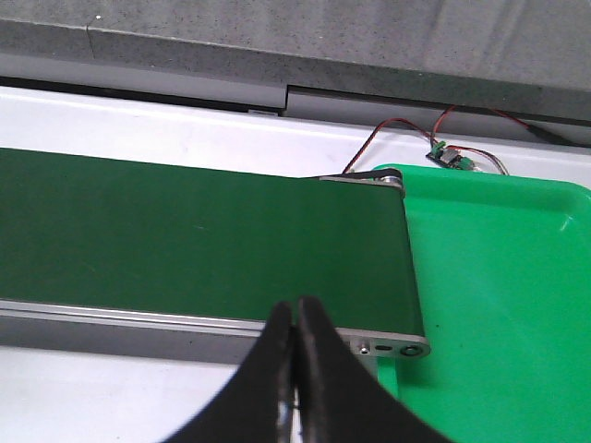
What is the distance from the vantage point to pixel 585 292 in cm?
43.5

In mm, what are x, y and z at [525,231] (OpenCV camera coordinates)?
(245, 21, 482)

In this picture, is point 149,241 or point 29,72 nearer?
point 149,241

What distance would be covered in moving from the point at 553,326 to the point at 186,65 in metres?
0.46

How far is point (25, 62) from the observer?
540 millimetres

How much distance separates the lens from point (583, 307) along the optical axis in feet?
1.38

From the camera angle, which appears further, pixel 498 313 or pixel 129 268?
pixel 498 313

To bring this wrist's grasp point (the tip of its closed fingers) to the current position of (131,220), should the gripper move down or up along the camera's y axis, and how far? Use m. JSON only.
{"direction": "up", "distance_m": 0.025}

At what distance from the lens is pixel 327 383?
75 millimetres

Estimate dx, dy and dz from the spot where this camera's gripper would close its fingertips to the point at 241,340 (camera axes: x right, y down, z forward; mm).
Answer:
(-39, 60, 208)

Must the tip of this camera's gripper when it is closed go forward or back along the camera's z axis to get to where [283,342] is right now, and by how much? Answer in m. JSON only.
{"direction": "back", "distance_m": 0.027}

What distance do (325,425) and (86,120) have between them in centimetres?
54.9

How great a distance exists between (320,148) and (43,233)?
0.32 m

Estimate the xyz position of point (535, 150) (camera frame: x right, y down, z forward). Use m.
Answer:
(0.308, -0.076, 0.583)

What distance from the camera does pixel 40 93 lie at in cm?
56.0

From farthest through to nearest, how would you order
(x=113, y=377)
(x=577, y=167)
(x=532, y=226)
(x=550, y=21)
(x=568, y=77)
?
(x=550, y=21), (x=577, y=167), (x=568, y=77), (x=532, y=226), (x=113, y=377)

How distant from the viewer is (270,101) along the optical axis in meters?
0.57

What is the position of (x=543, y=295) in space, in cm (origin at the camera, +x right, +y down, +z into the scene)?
(23.3, 7.9, 42.7)

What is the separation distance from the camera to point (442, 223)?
0.48 metres

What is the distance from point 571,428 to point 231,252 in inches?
11.38

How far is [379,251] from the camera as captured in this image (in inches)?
14.28

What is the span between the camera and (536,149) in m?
0.59

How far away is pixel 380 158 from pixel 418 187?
7.0cm

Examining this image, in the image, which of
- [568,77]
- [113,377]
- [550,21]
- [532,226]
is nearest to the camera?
[113,377]

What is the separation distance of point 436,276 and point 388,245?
0.09m

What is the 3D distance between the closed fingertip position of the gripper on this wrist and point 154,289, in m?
0.23

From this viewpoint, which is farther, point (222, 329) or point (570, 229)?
point (570, 229)
